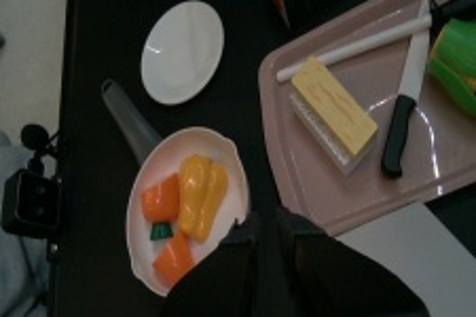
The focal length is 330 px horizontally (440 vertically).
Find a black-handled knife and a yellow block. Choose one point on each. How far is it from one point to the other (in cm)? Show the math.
Black-handled knife: at (409, 96), depth ~ 28.1 cm
Yellow block: at (354, 129), depth ~ 27.2 cm
Offset across the image ~ 5.5 cm
Depth offset = 28.1 - 27.2 = 0.9 cm
Total distance = sqrt(offset across the image**2 + depth offset**2) = sqrt(5.5**2 + 0.9**2) = 5.6 cm
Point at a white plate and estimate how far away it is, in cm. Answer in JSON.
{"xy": [182, 49], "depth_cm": 39.5}
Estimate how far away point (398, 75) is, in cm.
30.2
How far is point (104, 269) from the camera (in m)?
0.36
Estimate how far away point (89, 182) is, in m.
0.40
